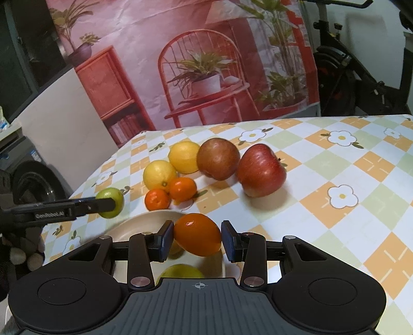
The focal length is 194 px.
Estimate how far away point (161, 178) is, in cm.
28.9
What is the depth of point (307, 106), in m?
1.012
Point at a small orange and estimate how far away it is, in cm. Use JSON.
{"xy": [196, 234], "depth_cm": 13.3}
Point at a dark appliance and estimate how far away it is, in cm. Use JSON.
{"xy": [33, 181], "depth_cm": 93.3}
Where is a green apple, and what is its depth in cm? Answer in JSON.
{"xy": [115, 198], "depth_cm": 25.4}
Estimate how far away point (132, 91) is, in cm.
77.4
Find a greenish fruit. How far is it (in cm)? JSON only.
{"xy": [180, 271], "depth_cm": 14.5}
